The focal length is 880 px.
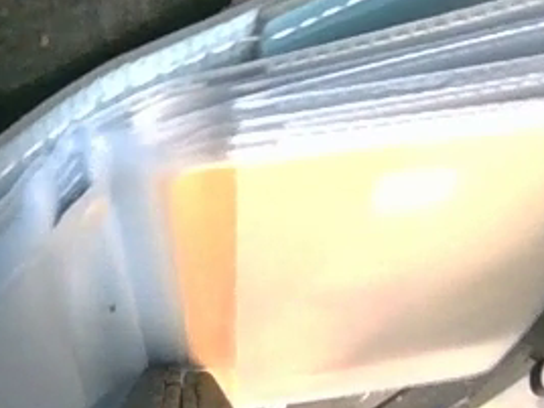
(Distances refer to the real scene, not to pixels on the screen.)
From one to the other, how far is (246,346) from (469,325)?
37 mm

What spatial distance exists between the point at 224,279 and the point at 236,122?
0.030m

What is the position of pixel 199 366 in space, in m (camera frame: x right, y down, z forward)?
(-0.011, 0.026, 0.136)

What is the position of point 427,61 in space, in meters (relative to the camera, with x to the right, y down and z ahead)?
(0.016, -0.015, 0.095)

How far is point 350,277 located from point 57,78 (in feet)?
0.179

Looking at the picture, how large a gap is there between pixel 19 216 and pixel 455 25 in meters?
0.049

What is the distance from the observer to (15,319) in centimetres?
9.4

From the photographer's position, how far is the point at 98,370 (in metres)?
0.119

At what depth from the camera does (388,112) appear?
0.093 m

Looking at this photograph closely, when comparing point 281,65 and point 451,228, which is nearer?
point 281,65

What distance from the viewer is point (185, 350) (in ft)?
0.426

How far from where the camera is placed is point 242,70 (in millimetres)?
88

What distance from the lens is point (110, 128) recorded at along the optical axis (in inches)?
3.34

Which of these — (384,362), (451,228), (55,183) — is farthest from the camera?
(384,362)

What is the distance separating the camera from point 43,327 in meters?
0.100

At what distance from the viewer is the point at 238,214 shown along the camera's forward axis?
9.9cm

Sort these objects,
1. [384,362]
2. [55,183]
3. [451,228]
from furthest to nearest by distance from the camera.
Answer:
[384,362] > [451,228] > [55,183]

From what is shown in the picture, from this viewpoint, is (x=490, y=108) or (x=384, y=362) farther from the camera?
(x=384, y=362)

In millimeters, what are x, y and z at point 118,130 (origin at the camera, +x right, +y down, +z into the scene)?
(-15, -7, 85)

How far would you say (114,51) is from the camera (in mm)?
83
